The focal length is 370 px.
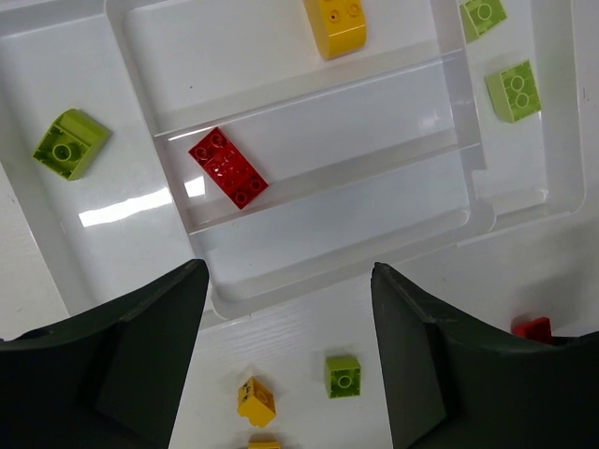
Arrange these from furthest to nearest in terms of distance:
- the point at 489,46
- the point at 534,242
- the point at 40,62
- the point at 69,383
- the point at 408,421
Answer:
1. the point at 534,242
2. the point at 489,46
3. the point at 40,62
4. the point at 408,421
5. the point at 69,383

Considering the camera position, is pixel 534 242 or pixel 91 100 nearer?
pixel 91 100

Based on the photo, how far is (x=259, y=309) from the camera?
0.315m

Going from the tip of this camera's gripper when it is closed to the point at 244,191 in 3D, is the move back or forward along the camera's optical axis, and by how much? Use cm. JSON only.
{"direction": "forward", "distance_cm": 15.9}

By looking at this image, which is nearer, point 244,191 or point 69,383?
point 69,383

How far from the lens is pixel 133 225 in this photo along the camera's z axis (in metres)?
0.319

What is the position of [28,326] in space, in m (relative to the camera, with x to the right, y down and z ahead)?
(-0.239, 0.088, 0.321)

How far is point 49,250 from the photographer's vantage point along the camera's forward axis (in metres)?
0.284

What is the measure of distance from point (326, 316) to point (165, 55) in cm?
27.4

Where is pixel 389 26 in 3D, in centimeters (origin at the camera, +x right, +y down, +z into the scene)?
(7.9, -17.7, 32.0)

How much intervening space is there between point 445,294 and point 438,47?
0.785 ft

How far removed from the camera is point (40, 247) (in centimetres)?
27.4

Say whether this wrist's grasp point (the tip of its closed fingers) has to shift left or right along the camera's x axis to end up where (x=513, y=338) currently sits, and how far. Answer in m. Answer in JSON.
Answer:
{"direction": "right", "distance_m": 0.050}

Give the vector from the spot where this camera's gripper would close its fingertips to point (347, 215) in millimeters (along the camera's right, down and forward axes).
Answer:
(51, -28, 196)

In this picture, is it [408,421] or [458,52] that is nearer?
[408,421]

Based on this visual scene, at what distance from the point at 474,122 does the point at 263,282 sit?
23.6 cm

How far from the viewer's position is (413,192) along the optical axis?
35.1 centimetres

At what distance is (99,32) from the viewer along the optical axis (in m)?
0.287

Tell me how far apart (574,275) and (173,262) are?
1.387 feet

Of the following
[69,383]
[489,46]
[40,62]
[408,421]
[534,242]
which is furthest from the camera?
[534,242]

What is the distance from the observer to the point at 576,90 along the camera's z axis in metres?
0.321

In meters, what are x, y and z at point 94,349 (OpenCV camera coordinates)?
(-0.040, 0.024, 0.071)

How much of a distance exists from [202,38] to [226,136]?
0.080 meters

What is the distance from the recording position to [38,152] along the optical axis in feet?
0.912

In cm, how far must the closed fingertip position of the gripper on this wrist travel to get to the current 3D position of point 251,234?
18.9

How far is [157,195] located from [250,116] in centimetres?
10.5

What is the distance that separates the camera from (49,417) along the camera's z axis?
0.205 ft
